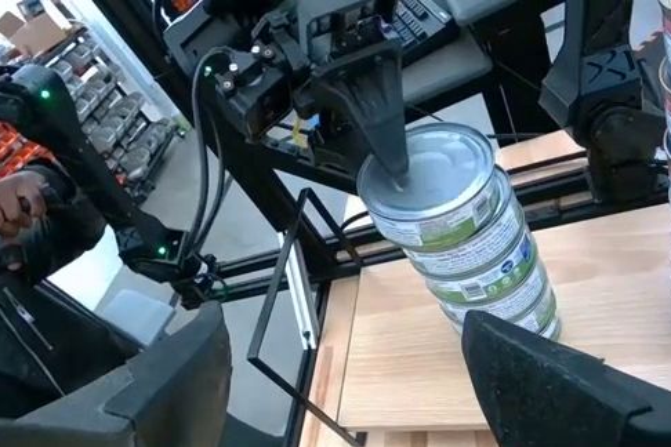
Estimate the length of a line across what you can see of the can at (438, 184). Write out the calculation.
Actual size ~ 8.0 cm
Edge pixels: (371, 218), (493, 157)
Size in the image = sqrt((493 - 371)**2 + (218 - 157)**2) = 136 px
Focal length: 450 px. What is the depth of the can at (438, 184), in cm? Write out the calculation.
Depth = focal length * actual size / size in the image = 450 * 8.0 / 136 = 26.5 cm
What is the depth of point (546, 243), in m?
0.43
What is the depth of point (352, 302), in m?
0.58
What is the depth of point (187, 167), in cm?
401.3
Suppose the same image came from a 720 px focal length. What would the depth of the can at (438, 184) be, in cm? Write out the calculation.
Depth = focal length * actual size / size in the image = 720 * 8.0 / 136 = 42.4 cm
